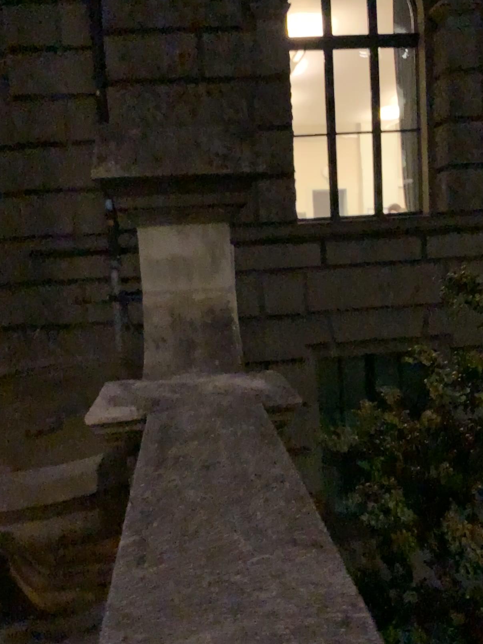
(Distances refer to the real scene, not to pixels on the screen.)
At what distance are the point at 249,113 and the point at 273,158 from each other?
0.31 metres

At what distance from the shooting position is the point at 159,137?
9.38ft

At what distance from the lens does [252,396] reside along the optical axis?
191cm

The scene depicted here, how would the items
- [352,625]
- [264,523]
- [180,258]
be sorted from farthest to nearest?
[180,258] → [264,523] → [352,625]

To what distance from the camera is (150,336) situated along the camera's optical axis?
8.90ft

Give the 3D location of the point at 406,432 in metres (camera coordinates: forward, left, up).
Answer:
(2.08, -0.54, -0.36)

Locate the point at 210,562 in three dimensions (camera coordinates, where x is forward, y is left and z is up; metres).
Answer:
(0.95, 0.05, -0.35)

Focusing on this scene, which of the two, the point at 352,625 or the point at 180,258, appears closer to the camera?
the point at 352,625

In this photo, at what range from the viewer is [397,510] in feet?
6.45

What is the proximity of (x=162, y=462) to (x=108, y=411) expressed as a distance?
2.01ft

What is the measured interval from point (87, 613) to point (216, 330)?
1.31 metres

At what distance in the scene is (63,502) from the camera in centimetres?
225

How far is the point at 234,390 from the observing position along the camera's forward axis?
6.50 ft

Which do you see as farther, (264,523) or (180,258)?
(180,258)

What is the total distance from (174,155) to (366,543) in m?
1.80

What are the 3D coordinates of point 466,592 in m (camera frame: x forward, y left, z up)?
(1.95, -0.68, -0.82)

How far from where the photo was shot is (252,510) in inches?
43.6

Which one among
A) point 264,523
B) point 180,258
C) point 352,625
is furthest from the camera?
point 180,258

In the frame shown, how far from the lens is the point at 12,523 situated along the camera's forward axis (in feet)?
7.52

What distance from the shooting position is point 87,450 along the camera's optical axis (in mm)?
2356

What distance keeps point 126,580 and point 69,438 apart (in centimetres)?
153

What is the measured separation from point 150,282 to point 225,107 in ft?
3.02
